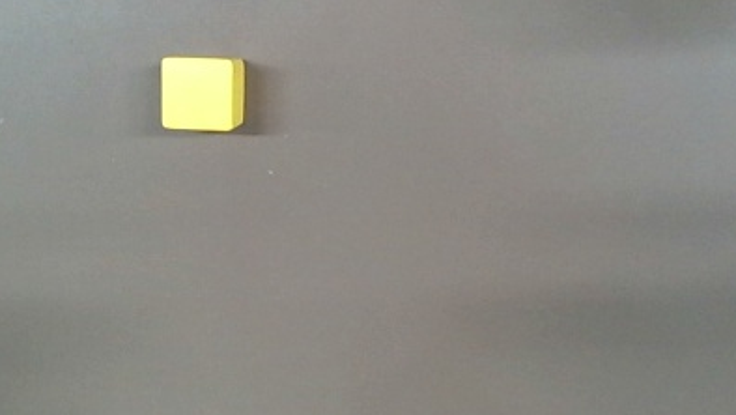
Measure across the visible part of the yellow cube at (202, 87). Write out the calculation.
Actual size ≈ 4.9 cm
Endpoints: (202, 58), (202, 129)
Size in the image = 129 - 58 = 71 px
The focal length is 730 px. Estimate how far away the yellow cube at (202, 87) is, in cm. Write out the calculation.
Distance = focal length × actual size / size in the image = 730 × 4.9 / 71 = 50.4 cm
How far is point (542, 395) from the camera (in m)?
0.58
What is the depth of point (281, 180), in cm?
55.8
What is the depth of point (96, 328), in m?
0.58
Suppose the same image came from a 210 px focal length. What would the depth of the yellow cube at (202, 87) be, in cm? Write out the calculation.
Distance = focal length × actual size / size in the image = 210 × 4.9 / 71 = 14.5 cm
